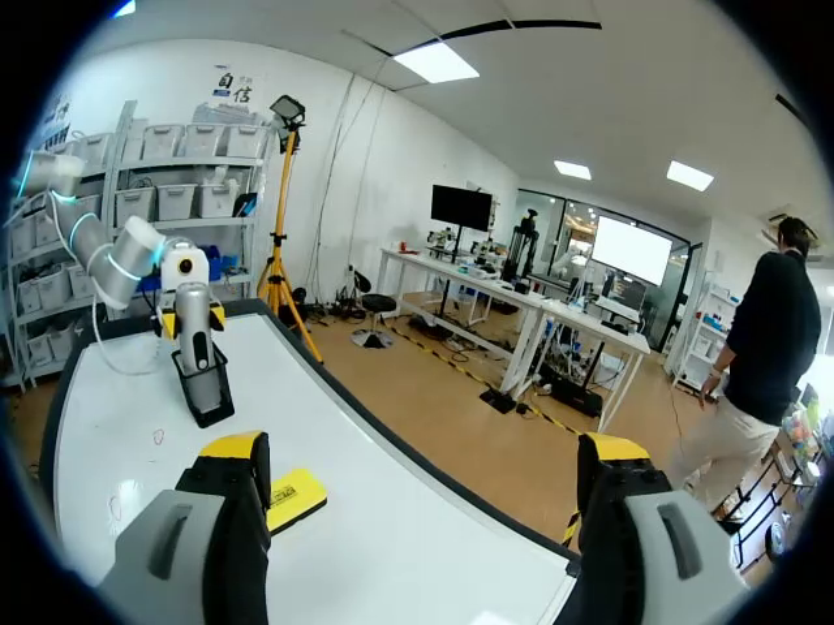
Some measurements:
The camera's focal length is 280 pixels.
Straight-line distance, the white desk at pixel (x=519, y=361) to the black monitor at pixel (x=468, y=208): 1419 mm.
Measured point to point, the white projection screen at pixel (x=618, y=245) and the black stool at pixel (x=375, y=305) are 1909 mm apart.
